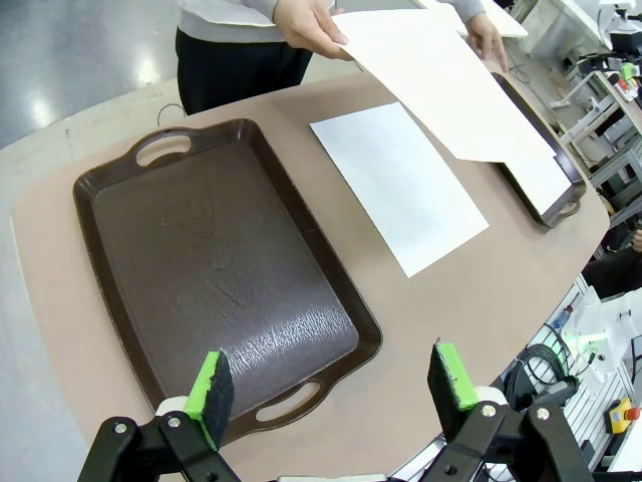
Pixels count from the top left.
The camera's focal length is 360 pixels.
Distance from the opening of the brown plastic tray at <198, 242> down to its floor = 2.0 cm
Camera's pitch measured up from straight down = 28°
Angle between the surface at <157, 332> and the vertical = 89°
